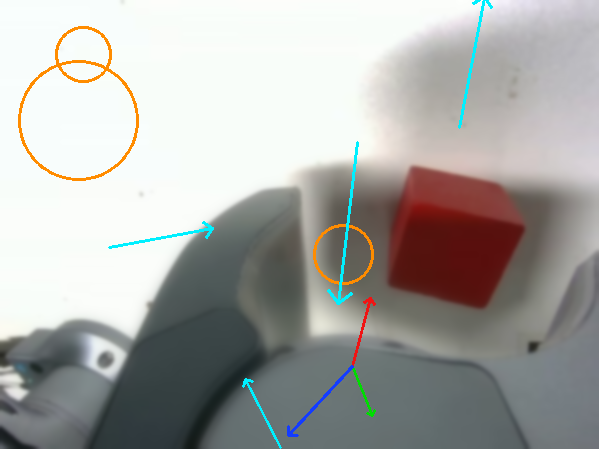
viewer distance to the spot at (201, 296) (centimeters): 8
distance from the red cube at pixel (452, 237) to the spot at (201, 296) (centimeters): 10
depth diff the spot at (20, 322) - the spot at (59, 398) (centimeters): 6
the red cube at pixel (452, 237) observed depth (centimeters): 14
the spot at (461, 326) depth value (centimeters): 20
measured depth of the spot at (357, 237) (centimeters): 19
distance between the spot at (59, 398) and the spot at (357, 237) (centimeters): 23
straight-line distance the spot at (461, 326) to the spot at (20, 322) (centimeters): 34
